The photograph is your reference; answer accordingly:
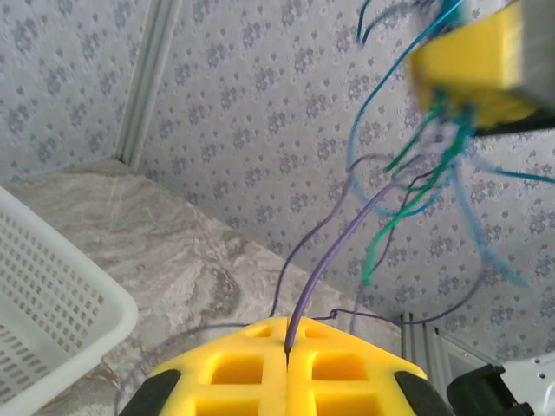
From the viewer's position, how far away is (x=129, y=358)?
0.39 m

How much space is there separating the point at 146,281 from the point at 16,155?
323mm

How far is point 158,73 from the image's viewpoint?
729 mm

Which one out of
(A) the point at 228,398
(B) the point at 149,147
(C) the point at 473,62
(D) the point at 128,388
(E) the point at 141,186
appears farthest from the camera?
(B) the point at 149,147

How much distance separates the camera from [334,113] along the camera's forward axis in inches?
25.81

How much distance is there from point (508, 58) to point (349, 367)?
146 mm

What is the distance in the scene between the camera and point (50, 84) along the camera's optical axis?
55.8 centimetres

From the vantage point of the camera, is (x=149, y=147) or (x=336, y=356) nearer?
(x=336, y=356)

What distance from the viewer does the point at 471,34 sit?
0.484ft

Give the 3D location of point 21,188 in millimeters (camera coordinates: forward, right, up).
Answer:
(547, -424, 33)

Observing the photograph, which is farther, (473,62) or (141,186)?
(141,186)

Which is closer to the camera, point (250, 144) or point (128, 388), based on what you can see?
point (128, 388)

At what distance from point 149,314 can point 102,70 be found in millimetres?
474

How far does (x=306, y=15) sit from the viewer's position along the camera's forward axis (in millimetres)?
618

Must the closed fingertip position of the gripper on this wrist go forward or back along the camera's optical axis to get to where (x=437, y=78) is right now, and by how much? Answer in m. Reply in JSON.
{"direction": "forward", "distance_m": 0.061}

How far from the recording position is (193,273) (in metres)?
0.55

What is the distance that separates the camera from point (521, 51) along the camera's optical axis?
0.14 m

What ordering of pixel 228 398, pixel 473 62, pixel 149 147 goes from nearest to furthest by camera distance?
1. pixel 228 398
2. pixel 473 62
3. pixel 149 147

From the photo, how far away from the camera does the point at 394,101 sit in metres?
0.62

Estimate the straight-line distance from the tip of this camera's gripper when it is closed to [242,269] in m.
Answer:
0.53

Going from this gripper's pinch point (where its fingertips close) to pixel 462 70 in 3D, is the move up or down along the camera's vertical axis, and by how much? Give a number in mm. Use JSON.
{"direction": "up", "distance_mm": 97}

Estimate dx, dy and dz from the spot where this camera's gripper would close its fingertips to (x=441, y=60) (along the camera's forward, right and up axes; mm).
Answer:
(60, 71, 102)

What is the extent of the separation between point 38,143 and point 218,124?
0.33 metres

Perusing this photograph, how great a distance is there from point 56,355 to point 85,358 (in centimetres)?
12.0

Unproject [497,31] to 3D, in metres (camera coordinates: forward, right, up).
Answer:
(0.143, 0.092, 0.076)

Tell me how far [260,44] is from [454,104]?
56.7 centimetres

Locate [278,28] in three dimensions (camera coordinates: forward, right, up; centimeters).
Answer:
(63.8, -0.6, 34.1)
